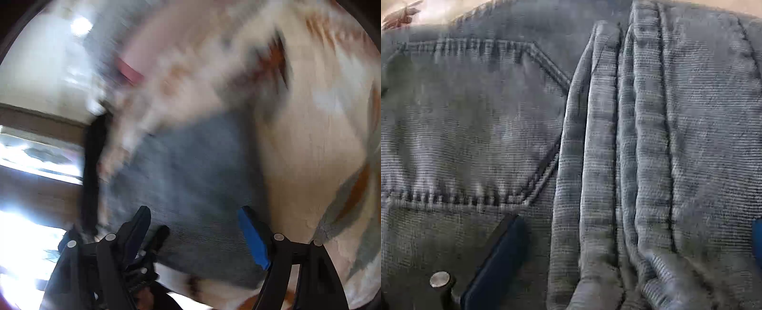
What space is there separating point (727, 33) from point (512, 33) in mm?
129

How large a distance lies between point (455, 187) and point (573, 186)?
5.2cm

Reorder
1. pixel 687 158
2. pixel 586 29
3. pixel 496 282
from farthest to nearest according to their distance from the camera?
pixel 586 29 → pixel 687 158 → pixel 496 282

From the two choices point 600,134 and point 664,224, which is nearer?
point 664,224

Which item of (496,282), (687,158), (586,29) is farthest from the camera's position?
(586,29)

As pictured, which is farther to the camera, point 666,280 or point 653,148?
point 653,148

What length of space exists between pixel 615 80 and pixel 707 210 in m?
0.074

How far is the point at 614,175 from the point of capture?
4.55 inches

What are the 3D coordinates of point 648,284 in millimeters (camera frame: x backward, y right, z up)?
(-92, 25, -46)

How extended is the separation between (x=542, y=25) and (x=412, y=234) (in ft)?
0.453

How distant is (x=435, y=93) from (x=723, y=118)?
0.483ft

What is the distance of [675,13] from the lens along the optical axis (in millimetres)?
149

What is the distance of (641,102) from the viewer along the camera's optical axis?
4.86 inches

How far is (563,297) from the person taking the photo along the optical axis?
0.319 feet

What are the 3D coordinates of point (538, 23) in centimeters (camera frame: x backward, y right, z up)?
(-17.1, -2.4, 8.2)

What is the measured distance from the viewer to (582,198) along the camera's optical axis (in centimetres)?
11.3

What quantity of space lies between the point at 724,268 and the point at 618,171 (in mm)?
57

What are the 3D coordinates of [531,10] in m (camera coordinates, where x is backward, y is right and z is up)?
(-0.175, -0.030, 0.093)

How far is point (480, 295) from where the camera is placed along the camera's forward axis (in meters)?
0.077

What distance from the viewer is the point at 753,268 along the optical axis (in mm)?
88

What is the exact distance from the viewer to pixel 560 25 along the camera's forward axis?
16.7 centimetres

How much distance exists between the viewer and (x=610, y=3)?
0.166 m
